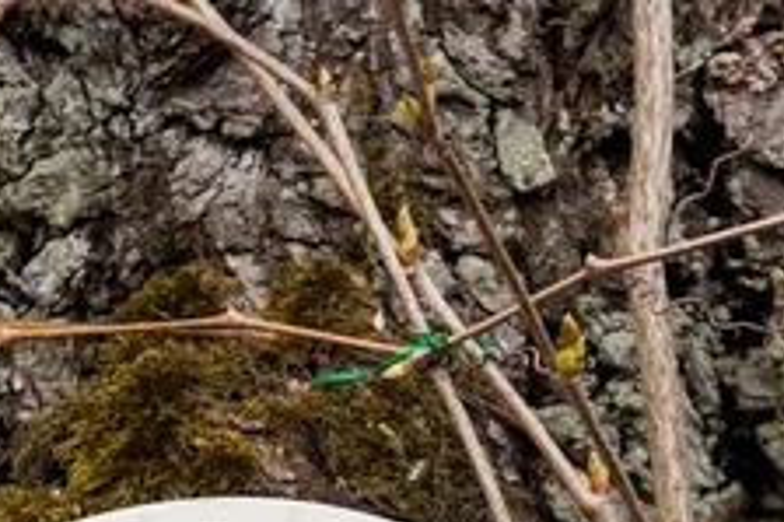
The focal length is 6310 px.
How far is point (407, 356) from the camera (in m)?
1.76
